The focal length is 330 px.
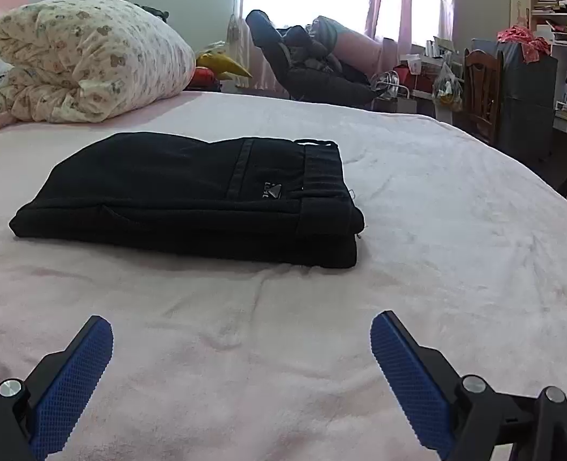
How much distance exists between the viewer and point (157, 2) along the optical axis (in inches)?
78.59

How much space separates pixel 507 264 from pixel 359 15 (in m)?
2.369

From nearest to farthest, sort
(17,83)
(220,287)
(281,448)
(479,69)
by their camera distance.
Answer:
(281,448) < (220,287) < (17,83) < (479,69)

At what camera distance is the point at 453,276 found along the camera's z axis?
0.941ft

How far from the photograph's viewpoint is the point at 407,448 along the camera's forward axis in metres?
0.135

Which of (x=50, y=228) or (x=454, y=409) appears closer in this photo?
(x=454, y=409)

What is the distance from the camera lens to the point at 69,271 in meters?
0.220

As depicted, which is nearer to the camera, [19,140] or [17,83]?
[19,140]

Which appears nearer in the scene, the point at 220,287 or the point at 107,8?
the point at 220,287

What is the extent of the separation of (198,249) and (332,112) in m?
0.966

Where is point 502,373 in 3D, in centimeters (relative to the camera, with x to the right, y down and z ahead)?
(15.6, 9.8, 17.8)

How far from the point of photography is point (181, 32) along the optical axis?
2137mm

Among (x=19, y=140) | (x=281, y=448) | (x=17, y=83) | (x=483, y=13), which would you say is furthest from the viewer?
(x=483, y=13)

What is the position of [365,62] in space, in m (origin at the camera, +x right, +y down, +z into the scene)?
(0.490, -0.941, 1.675)

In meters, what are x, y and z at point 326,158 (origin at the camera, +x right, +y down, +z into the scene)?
(0.049, -0.080, 0.367)

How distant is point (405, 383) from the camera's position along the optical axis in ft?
0.299

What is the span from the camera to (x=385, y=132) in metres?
0.907

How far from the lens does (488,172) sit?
674mm

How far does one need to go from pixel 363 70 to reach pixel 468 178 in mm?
1360

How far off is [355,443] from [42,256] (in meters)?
0.272

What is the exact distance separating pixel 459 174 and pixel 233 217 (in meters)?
0.564

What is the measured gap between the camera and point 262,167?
1.149 feet

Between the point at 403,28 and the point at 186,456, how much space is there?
280.1cm
